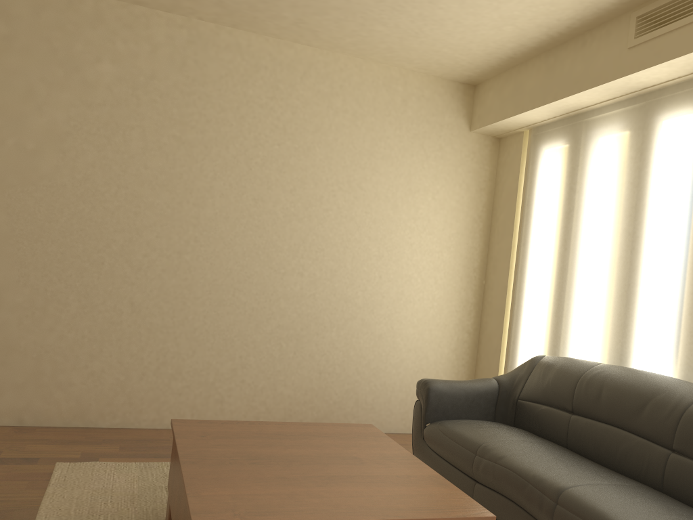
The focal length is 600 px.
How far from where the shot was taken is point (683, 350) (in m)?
3.27

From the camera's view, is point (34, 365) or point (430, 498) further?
point (34, 365)

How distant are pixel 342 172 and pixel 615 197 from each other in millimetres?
2013

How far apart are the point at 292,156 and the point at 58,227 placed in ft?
5.74

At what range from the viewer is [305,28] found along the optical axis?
4338 millimetres

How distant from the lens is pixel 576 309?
161 inches

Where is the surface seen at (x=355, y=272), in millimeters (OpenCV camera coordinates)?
(74, 101, 4842)

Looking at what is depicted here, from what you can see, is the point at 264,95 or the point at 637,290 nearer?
the point at 637,290

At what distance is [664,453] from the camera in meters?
2.80

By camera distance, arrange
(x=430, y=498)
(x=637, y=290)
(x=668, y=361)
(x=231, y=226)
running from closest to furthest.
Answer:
(x=430, y=498) < (x=668, y=361) < (x=637, y=290) < (x=231, y=226)

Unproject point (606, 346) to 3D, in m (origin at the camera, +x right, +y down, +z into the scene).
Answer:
(1.65, 0.55, 3.80)

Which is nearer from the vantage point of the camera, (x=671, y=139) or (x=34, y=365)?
(x=671, y=139)

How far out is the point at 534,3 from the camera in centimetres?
359

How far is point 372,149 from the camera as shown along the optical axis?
4875 mm

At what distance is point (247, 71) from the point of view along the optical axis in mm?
4532

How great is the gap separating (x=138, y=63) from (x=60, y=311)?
1825mm

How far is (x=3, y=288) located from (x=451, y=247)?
3392 mm

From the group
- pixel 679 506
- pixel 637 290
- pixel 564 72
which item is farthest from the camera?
pixel 564 72

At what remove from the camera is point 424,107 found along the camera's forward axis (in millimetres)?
5023

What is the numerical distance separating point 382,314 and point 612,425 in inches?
84.0

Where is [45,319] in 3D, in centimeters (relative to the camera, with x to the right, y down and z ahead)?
(-206, 40, 410)

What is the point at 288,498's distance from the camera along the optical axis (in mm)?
2056

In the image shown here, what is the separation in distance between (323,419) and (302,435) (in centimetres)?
197
